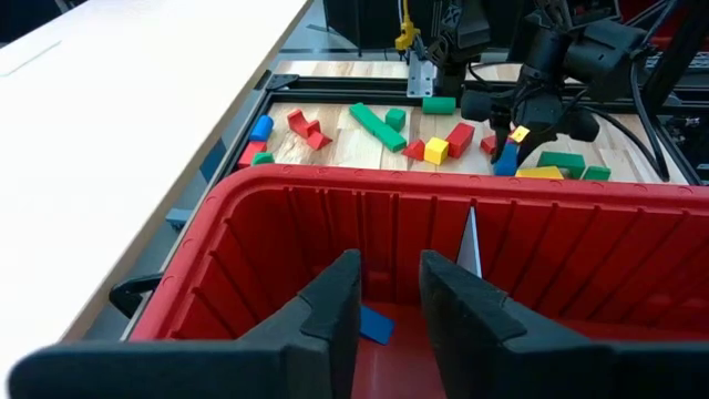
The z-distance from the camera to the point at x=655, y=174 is 55.5 centimeters.
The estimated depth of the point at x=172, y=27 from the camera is 94.3 centimeters.
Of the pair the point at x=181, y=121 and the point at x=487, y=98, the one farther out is the point at x=181, y=121.
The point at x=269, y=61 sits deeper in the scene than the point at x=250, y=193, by 52.1 centimeters.
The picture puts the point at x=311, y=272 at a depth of 41.0 centimeters.
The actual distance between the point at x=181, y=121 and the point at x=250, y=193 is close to 43.1 centimeters.
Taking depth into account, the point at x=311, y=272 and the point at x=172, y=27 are 88.0 centimeters apart.
